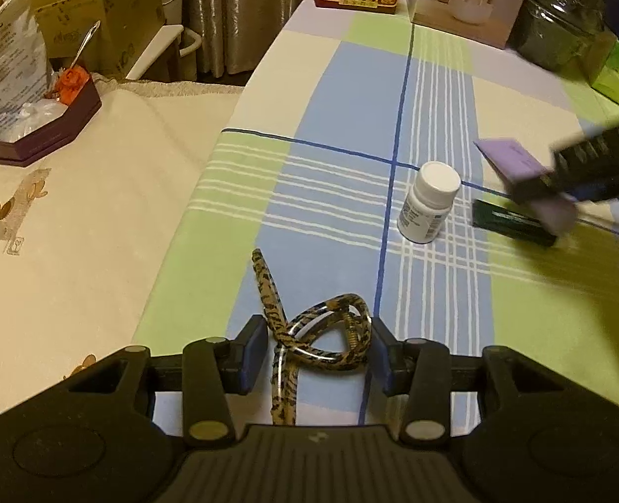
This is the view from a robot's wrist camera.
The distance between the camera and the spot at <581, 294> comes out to 0.209 metres.
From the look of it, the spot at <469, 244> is 0.223 metres from the camera.
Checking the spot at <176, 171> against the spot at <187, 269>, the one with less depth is the spot at <187, 269>.
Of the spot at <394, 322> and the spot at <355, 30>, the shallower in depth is the spot at <394, 322>.
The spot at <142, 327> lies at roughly 0.177 metres from the camera.
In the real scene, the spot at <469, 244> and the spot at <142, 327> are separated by 0.201 metres, point to point.
